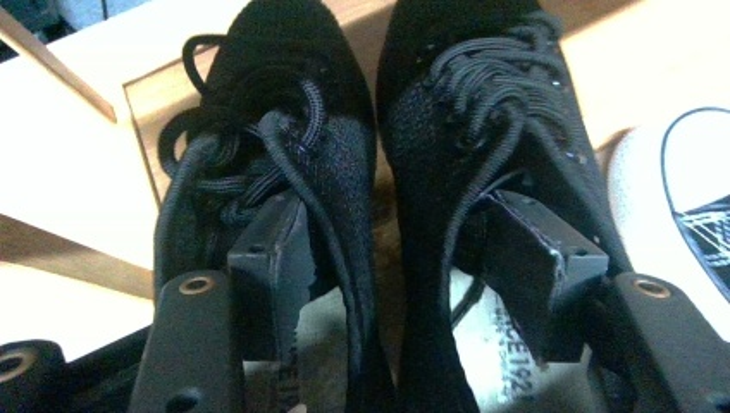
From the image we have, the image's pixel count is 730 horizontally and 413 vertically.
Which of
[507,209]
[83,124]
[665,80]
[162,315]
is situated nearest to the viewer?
[162,315]

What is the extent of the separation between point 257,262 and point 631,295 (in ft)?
0.23

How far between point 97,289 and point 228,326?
0.415 feet

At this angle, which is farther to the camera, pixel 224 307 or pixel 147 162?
pixel 147 162

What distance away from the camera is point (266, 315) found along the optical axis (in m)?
0.08

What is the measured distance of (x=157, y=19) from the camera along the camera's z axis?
29.3cm

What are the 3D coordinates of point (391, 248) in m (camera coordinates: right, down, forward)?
(0.014, 0.022, 0.200)

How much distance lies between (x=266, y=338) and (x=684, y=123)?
20.5 centimetres

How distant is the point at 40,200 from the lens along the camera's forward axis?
0.800ft

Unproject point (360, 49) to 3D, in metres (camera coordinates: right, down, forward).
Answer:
(-0.003, -0.112, 0.265)

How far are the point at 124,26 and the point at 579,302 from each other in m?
0.36

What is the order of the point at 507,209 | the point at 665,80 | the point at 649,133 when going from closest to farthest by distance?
the point at 507,209 → the point at 649,133 → the point at 665,80

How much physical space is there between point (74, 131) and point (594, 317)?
12.75 inches

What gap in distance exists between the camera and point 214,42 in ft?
0.90

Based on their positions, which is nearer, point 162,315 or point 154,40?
point 162,315

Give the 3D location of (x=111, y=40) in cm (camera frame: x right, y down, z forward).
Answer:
(-19.9, -13.0, 29.0)

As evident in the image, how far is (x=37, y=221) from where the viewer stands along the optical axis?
23.8 cm

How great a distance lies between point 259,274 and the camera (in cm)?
7.4

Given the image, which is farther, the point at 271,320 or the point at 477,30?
the point at 477,30

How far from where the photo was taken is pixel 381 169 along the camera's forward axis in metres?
0.22

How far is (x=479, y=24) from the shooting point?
5.72 inches

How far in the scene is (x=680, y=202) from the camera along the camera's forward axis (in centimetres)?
16.4

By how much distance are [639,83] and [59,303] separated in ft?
1.21
